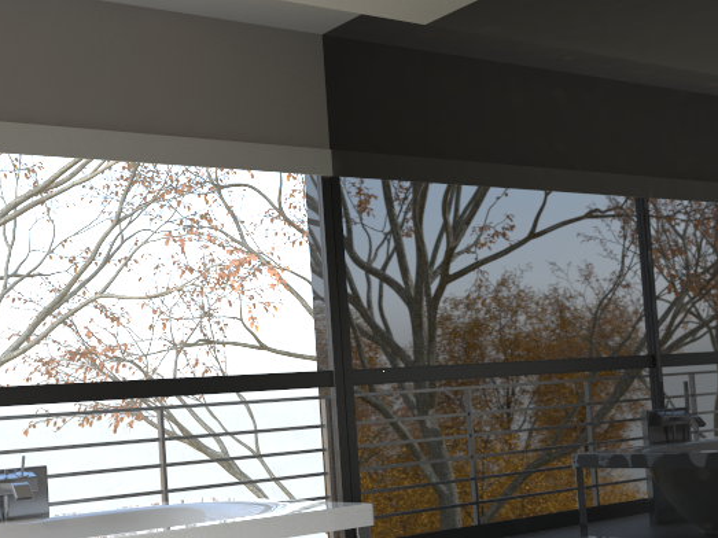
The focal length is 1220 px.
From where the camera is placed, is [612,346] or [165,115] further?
[165,115]

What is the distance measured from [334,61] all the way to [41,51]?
1.64 m

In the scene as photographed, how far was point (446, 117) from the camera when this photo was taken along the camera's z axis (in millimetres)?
6106

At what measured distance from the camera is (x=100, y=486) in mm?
7557

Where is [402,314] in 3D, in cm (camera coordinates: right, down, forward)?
(23, 24, 639)

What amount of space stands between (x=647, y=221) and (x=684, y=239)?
0.71ft

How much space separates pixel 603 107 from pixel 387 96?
1600 mm

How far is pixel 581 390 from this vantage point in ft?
17.4

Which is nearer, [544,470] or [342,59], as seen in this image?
[544,470]

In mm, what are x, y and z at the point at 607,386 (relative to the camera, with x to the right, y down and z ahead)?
(1071, 505, 5171)

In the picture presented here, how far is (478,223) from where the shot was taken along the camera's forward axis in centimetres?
590

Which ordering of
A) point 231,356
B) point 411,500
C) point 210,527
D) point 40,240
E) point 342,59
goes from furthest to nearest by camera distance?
point 231,356
point 40,240
point 342,59
point 411,500
point 210,527

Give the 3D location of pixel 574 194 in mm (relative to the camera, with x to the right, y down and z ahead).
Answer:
(954, -331, 5355)

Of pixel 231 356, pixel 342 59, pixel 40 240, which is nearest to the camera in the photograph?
pixel 342 59

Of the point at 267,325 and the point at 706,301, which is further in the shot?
the point at 267,325

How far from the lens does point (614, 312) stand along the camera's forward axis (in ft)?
16.9

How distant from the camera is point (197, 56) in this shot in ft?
21.6

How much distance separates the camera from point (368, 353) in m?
6.65

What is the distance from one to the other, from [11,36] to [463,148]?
223 cm

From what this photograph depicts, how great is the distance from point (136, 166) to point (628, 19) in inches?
588

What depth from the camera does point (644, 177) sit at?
197 inches

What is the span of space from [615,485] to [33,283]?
407cm

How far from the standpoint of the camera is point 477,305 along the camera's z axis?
5895 millimetres
